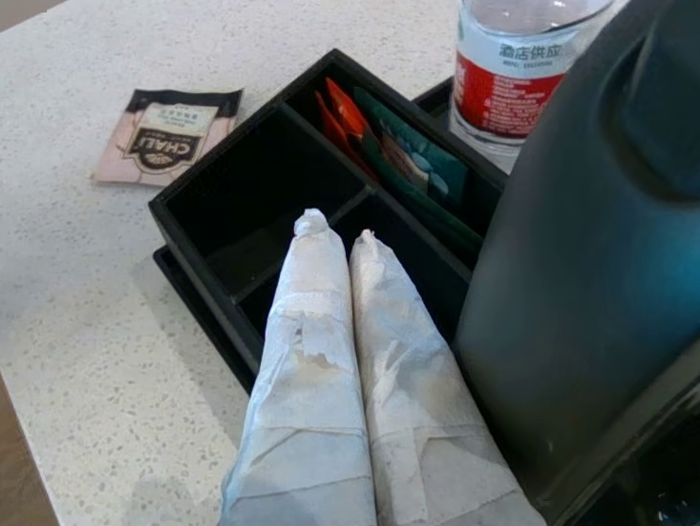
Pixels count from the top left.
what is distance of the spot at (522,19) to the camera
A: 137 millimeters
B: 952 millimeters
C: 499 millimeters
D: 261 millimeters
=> D
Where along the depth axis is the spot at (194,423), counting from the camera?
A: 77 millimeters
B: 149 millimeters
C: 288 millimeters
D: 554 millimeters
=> C
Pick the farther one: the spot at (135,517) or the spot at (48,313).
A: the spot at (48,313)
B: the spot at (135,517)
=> A
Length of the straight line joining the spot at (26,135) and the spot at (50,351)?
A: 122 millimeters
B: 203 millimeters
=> B
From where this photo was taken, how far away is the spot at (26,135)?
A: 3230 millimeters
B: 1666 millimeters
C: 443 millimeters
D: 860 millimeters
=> C
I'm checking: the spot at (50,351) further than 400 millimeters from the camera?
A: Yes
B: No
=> B
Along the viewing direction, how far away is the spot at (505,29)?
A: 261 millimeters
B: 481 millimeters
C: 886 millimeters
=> A
